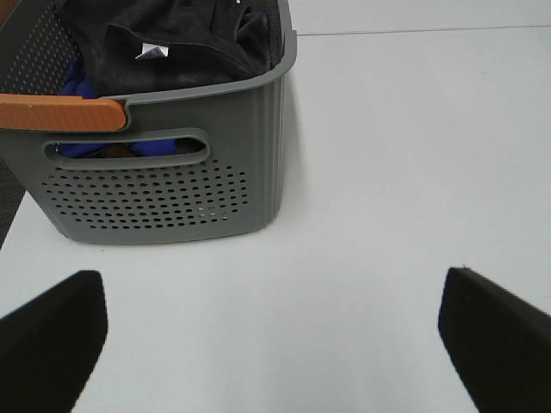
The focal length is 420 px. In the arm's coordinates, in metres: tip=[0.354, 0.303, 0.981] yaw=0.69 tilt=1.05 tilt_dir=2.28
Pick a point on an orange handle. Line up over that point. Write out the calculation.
Orange handle: pixel (60, 113)
Where the gripper would land: below the image
Offset right in the image ≈ -0.140 m
Offset up in the image ≈ 0.161 m
Image right, in the arm's axes = (cos(yaw), sin(yaw)) = (cos(0.69), sin(0.69)) = (0.771, 0.637)
Image up, in the arm's axes = (-sin(yaw), cos(yaw)) = (-0.637, 0.771)
Move = offset right × image right + offset up × image up = -0.140 × (0.771, 0.637) + 0.161 × (-0.637, 0.771) = (-0.210, 0.035) m
New position = tip + move = (0.354, 0.303) + (-0.210, 0.035) = (0.144, 0.338) m
Distance to move = √((-0.210)² + 0.035²) = 0.213 m
Lined up already (within 0.02 m)? 0.213 ≥ 0.02, so no
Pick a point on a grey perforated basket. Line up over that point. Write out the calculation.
Grey perforated basket: pixel (156, 194)
Where the gripper would land: below the image
Offset right in the image ≈ -0.102 m
Offset up in the image ≈ 0.172 m
Image right, in the arm's axes = (cos(yaw), sin(yaw)) = (cos(0.69), sin(0.69)) = (0.771, 0.637)
Image up, in the arm's axes = (-sin(yaw), cos(yaw)) = (-0.637, 0.771)
Move = offset right × image right + offset up × image up = -0.102 × (0.771, 0.637) + 0.172 × (-0.637, 0.771) = (-0.188, 0.068) m
New position = tip + move = (0.354, 0.303) + (-0.188, 0.068) = (0.166, 0.371) m
Distance to move = √((-0.188)² + 0.068²) = 0.200 m
Lined up already (within 0.02 m)? 0.200 ≥ 0.02, so no
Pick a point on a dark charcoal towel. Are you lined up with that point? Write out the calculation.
Dark charcoal towel: pixel (168, 44)
Where the gripper would land: below the image
Offset right in the image ≈ -0.110 m
Offset up in the image ≈ 0.337 m
Image right, in the arm's axes = (cos(yaw), sin(yaw)) = (cos(0.69), sin(0.69)) = (0.771, 0.637)
Image up, in the arm's axes = (-sin(yaw), cos(yaw)) = (-0.637, 0.771)
Move = offset right × image right + offset up × image up = -0.110 × (0.771, 0.637) + 0.337 × (-0.637, 0.771) = (-0.299, 0.190) m
New position = tip + move = (0.354, 0.303) + (-0.299, 0.190) = (0.055, 0.493) m
Distance to move = √((-0.299)² + 0.190²) = 0.354 m
Lined up (within 0.02 m)? 0.354 ≥ 0.02, so no
